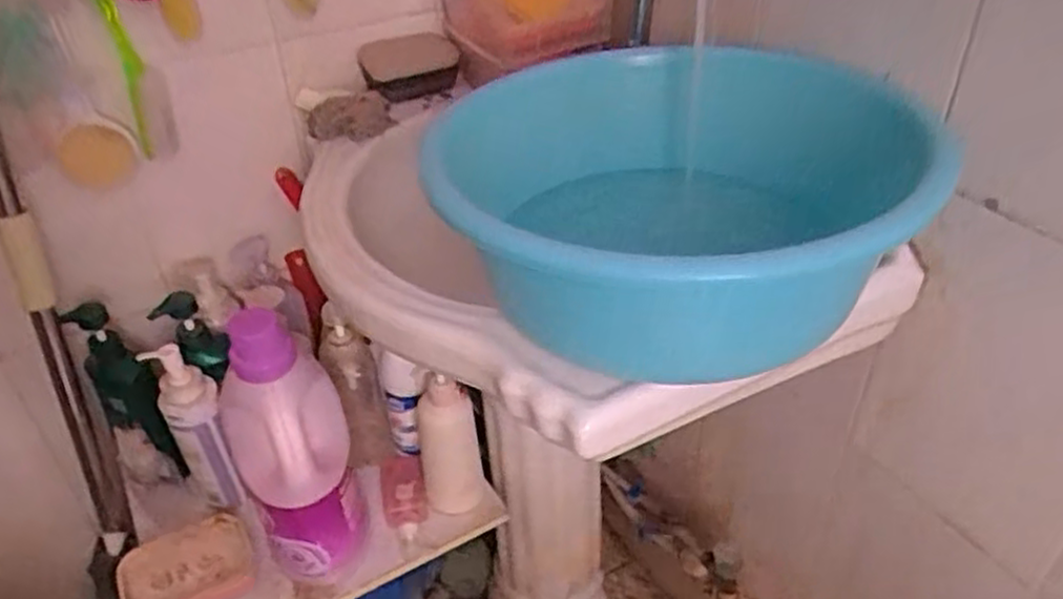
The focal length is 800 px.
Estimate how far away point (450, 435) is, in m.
0.875
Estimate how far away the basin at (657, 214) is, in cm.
59.2
